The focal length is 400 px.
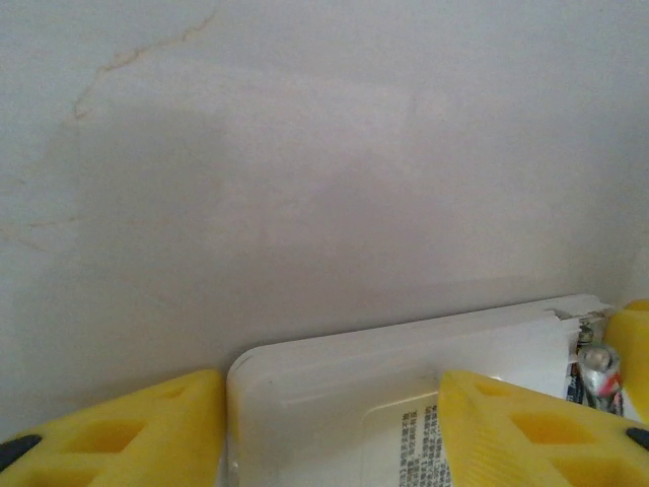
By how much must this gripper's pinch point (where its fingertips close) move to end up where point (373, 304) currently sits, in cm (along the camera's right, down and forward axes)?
(1.1, -1.9, 1.0)

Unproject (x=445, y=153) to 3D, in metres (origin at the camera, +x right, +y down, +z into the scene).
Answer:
(0.031, -0.023, 0.103)

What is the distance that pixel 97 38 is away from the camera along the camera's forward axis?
2.74 inches

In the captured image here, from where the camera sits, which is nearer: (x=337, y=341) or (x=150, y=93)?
(x=150, y=93)

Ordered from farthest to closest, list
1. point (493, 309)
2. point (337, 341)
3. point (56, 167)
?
1. point (493, 309)
2. point (337, 341)
3. point (56, 167)

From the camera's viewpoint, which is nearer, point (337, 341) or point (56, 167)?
point (56, 167)

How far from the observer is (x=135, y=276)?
7.9cm

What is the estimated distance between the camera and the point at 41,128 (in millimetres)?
69

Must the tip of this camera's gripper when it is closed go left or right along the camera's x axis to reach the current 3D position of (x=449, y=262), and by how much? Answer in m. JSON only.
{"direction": "right", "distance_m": 0.033}

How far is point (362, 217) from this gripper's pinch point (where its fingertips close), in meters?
0.042

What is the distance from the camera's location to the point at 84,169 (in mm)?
73

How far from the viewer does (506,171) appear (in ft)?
0.369

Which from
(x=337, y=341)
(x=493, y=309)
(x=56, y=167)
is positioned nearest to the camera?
(x=56, y=167)

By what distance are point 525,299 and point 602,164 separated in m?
0.051

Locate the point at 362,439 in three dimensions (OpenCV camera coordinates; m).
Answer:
(0.008, 0.044, 0.089)

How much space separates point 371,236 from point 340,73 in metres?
0.039

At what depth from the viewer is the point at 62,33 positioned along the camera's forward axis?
0.067 m

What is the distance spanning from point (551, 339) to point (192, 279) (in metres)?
0.098

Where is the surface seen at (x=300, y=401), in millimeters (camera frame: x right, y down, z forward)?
(-5, 33, 84)

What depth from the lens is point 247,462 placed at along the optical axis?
0.082 metres

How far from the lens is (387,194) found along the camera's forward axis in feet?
0.324

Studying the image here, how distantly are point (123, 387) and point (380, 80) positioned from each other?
3.46 inches

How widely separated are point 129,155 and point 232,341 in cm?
4.5

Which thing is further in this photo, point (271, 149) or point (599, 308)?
point (599, 308)

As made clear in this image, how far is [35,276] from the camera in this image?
0.073m

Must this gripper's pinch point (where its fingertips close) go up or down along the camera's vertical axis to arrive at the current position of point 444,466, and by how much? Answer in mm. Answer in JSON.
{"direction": "down", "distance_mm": 22}
